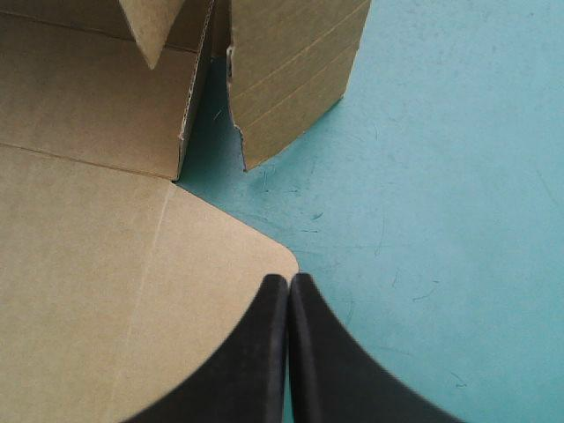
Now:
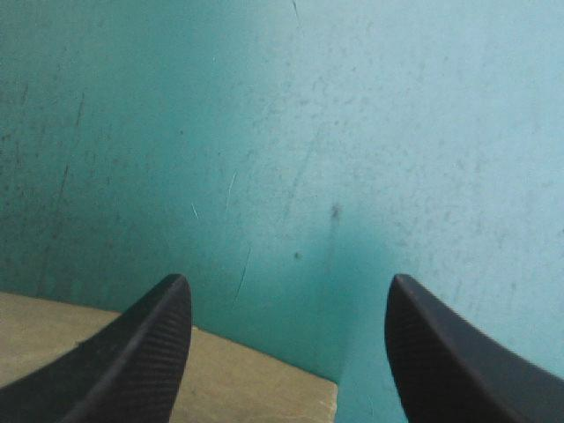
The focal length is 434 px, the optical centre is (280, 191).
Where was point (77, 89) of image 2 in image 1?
out of view
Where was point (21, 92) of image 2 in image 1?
out of view
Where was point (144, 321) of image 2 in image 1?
on the gripper
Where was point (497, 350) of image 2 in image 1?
on the gripper
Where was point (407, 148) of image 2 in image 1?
out of view
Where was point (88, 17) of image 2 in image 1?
out of view
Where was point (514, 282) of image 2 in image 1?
[495, 46]
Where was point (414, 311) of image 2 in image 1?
on the gripper
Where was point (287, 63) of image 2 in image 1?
out of view
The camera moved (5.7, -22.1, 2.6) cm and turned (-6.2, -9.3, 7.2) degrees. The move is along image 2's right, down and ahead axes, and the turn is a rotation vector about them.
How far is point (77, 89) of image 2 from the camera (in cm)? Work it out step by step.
In image 1: out of view, so can't triangulate
Depth by eye: about 31.9 cm
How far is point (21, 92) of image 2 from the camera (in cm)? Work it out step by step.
In image 1: out of view, so can't triangulate
Depth by eye: about 32.5 cm
